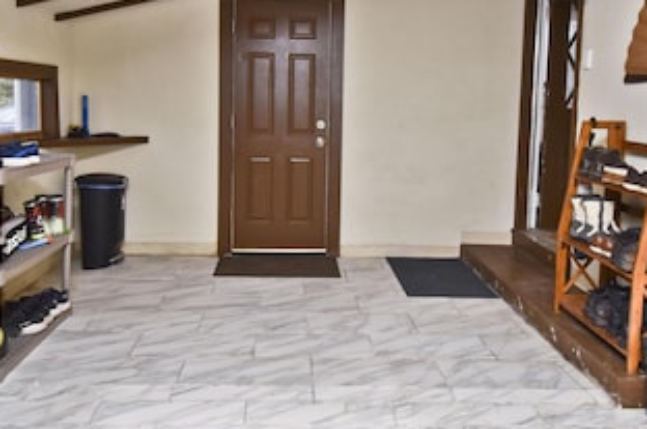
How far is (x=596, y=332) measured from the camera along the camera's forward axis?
295 centimetres

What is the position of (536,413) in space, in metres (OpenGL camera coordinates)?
(0.87, -0.80, -2.56)

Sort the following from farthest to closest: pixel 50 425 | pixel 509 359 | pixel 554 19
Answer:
1. pixel 554 19
2. pixel 509 359
3. pixel 50 425

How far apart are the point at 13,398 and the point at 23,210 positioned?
130 centimetres

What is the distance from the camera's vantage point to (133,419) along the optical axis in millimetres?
2431

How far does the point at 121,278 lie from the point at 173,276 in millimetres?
361

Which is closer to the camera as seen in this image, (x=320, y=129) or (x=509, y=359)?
(x=509, y=359)

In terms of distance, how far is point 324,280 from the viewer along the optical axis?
14.1ft

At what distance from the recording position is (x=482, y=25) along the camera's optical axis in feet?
14.9

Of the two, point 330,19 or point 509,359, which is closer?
point 509,359

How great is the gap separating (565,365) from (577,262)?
2.04 feet

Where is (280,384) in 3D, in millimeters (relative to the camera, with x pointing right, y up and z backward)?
(-198, -751, -2762)

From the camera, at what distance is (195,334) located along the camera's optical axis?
328 centimetres

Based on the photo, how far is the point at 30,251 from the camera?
300 cm

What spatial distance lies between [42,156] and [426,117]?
2.85 m

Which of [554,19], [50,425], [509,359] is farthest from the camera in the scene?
[554,19]

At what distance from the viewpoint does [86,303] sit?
3.71 m

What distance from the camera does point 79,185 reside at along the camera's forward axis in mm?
4316

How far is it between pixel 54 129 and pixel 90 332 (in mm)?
1794

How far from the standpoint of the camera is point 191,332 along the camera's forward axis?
3.30 meters

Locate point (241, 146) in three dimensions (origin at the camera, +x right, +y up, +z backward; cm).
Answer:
(-67, 57, -471)

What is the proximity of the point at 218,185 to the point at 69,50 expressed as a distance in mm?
1593

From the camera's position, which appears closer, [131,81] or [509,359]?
[509,359]
